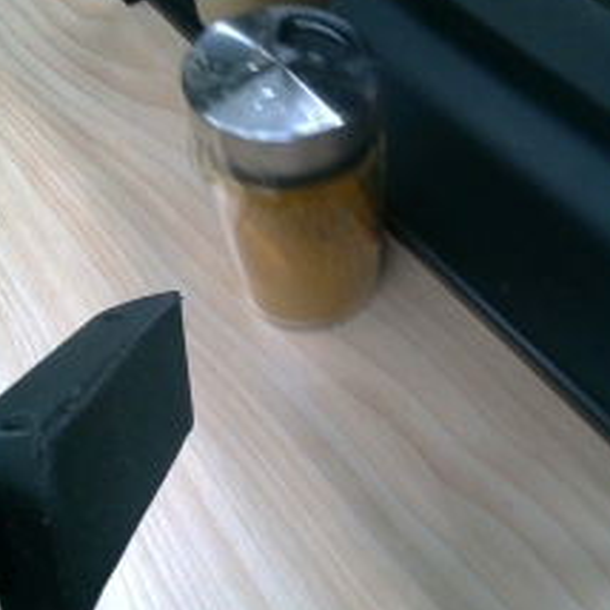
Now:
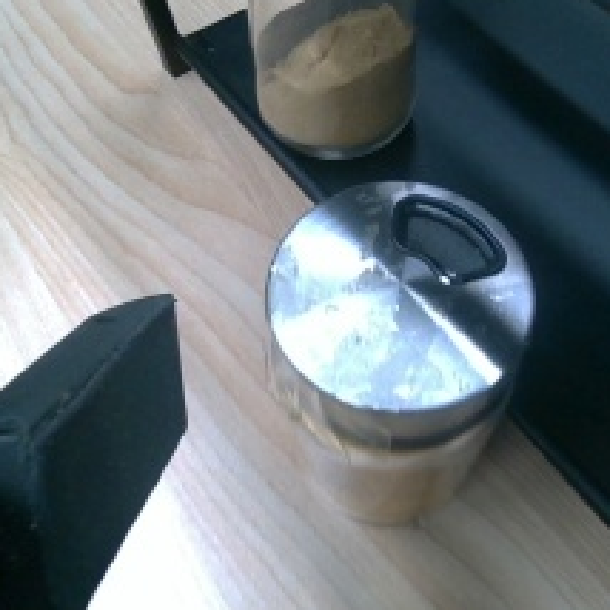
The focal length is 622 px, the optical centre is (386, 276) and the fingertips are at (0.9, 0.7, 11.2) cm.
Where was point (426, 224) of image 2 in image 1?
[305, 35]
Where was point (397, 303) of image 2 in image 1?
[279, 81]
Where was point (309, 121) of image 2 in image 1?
[237, 12]
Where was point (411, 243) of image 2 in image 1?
[291, 42]
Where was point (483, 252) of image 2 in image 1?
[342, 45]
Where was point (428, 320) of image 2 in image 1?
[299, 86]
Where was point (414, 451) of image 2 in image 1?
[299, 186]
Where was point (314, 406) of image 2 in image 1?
[218, 154]
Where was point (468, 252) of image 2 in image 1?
[331, 46]
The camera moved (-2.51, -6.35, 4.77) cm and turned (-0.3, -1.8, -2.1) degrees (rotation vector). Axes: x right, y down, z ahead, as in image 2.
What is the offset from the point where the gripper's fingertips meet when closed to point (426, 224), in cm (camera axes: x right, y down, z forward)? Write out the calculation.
Match in image 1: (305, 35)
Lens distortion: small
With the camera's turn undone = (305, 35) rotated by (0.3, 1.8, 2.1) degrees = (334, 30)
Parallax in y = 30 - 224 = -194 px
Pixels from centre = 30 - 276 = -246 px
Depth = (focal length * move down - pixels from centre * move ahead) / parallax = (622 * (-6.35) - (-246) * 4.77) / (-194) = (-3949.7 - (-1173.42)) / (-194) = -2776.28 / (-194) = 14.3 cm
Right of the camera = (x - centre x) * depth / focal length = (426 - 386) * 14.3 / 622 = 0.9 cm
Down from the camera = (y - centre y) * depth / focal length = (224 - 276) * 14.3 / 622 = -1.2 cm
Offset = (right, down, depth) - fingertips = (0.9, -1.2, 14.3) - (0.9, 0.7, 11.2) = (0.0, -1.9, 3.1) cm
Is that point where the fingertips would close? no
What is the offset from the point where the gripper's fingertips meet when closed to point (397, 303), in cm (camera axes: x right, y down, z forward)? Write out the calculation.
Match in image 1: (279, 81)
Lens distortion: small
With the camera's turn undone = (279, 81) rotated by (0.3, 1.8, 2.1) degrees = (306, 75)
Parallax in y = 75 - 303 = -228 px
Pixels from centre = 75 - 276 = -201 px
Depth = (focal length * move down - pixels from centre * move ahead) / parallax = (622 * (-6.35) - (-201) * 4.77) / (-228) = (-3949.7 - (-958.77)) / (-228) = -2990.93 / (-228) = 13.1 cm
Right of the camera = (x - centre x) * depth / focal length = (397 - 386) * 13.1 / 622 = 0.2 cm
Down from the camera = (y - centre y) * depth / focal length = (303 - 276) * 13.1 / 622 = 0.6 cm
Offset = (right, down, depth) - fingertips = (0.2, 0.6, 13.1) - (0.9, 0.7, 11.2) = (-0.7, -0.1, 1.9) cm
Is that point where the fingertips would close? no
